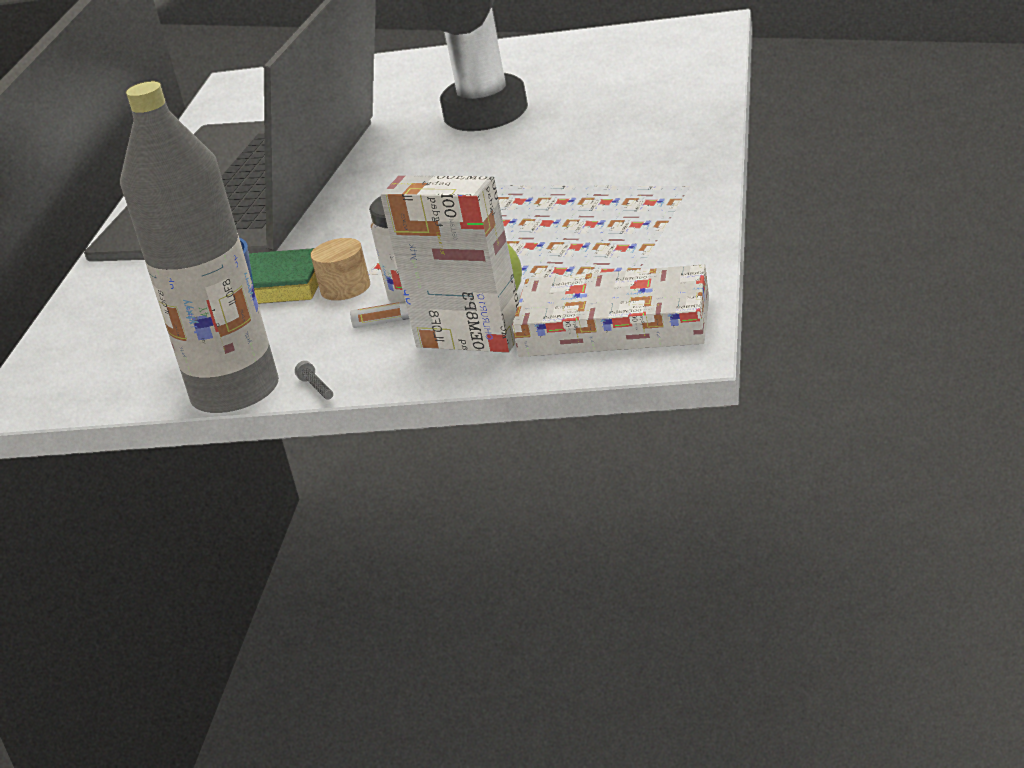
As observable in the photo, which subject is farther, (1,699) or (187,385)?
(1,699)

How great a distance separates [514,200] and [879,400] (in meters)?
1.10

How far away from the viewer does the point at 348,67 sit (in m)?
2.02

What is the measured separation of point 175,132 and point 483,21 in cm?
61.3

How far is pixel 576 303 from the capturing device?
5.237 feet

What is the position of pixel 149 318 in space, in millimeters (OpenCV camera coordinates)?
(-384, -69, 1803)

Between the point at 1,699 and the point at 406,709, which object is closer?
the point at 1,699

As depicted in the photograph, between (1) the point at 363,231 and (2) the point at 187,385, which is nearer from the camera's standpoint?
(2) the point at 187,385

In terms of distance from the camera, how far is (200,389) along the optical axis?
1601mm

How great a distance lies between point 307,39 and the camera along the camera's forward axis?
1849mm

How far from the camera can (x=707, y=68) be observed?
2.12 metres

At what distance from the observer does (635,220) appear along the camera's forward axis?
1.80 meters

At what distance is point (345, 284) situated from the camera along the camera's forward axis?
175.4 cm

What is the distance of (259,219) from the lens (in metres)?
1.94

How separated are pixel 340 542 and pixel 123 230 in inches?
34.17

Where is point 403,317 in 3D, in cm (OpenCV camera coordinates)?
(-10.8, -6.6, 169.4)

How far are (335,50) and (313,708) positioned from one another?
0.94 metres

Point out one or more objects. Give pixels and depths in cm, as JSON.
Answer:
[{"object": "box", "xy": [612, 311], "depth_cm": 157.2}, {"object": "laptop", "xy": [297, 131], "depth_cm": 187.8}]
